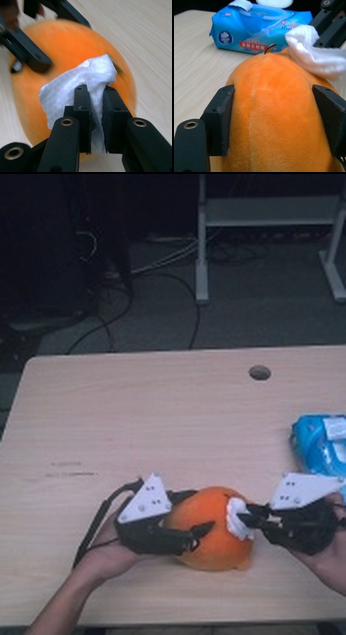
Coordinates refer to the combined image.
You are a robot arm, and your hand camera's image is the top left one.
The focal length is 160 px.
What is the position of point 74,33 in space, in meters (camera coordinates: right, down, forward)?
(-0.009, -0.042, 0.124)

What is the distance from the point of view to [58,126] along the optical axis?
64mm

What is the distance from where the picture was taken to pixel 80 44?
118mm

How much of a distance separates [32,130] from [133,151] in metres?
0.073

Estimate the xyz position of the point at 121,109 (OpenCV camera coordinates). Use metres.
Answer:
(0.016, 0.011, 0.074)

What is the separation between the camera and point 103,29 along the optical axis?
1.089ft

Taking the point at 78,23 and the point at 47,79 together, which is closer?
the point at 47,79

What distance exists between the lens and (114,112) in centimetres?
7.2

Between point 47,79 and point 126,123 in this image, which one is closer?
point 126,123

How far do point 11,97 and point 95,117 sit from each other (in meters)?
0.168

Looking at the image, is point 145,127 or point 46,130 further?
point 46,130

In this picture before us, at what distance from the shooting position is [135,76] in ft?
0.855

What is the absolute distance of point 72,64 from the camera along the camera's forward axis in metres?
0.112

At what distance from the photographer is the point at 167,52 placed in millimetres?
304

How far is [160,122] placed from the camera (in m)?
0.215

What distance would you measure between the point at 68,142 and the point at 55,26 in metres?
0.104

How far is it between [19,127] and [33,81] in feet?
0.357
